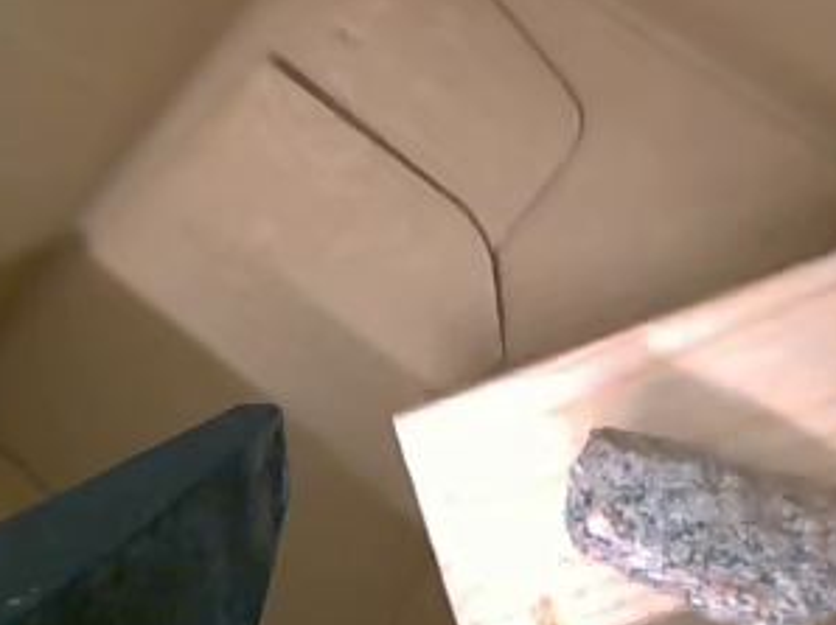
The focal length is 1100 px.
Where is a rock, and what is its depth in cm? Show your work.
Position in the image: (767, 553)
Endpoints: (710, 618), (752, 472)
Apparent size = sqrt((752 - 710)^2 + (618 - 472)^2) = 152 px
True size: about 3.0 cm
Distance from the camera = focal length * true size / apparent size = 1100 * 3.0 / 152 = 21.7 cm
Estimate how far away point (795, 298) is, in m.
0.239
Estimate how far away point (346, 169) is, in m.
0.293
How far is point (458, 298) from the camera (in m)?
0.285
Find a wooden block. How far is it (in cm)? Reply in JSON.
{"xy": [828, 371], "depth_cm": 23.7}
